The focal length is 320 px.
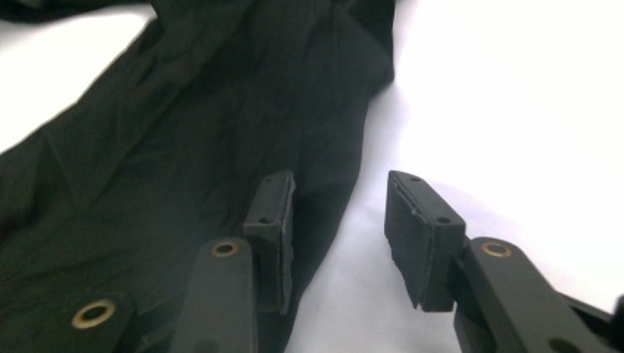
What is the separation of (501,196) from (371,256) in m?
0.061

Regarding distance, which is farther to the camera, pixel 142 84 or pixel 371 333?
pixel 142 84

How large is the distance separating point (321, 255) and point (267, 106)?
0.296 feet

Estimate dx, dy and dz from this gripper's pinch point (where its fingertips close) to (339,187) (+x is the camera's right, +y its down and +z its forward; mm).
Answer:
(2, -2, 12)

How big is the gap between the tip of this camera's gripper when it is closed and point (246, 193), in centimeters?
4.8

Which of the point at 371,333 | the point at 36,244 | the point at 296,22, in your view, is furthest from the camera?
the point at 296,22

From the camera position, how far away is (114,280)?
0.124 m

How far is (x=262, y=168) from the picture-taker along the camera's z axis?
14.7cm

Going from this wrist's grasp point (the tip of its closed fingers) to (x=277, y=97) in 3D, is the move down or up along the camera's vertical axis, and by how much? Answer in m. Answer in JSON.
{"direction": "up", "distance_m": 0.049}

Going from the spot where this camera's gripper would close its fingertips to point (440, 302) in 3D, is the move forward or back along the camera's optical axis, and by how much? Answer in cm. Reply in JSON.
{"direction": "back", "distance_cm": 3.8}

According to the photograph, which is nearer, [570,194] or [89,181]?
[570,194]

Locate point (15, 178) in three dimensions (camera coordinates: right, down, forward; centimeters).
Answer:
(-15.7, 0.1, 16.8)

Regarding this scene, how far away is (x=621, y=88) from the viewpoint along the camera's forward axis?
0.490 ft

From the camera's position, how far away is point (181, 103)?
0.184 metres

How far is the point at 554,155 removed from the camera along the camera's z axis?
13.9 cm

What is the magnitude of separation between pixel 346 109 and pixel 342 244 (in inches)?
2.68

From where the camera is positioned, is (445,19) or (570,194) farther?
(445,19)

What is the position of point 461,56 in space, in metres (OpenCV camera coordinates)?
(0.082, -0.065, 0.173)

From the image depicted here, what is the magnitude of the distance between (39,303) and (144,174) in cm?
6.9

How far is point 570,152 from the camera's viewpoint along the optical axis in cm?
13.9

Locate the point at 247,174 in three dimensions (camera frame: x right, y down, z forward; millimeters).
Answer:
(-30, -1, 149)

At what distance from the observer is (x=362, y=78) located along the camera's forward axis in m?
0.164

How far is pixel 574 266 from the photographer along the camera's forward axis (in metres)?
0.118

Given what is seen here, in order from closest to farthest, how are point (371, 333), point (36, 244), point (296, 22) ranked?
point (371, 333), point (36, 244), point (296, 22)

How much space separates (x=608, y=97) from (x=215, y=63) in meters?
0.200

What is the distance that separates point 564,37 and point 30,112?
0.311 meters

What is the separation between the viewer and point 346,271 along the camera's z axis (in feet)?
0.393
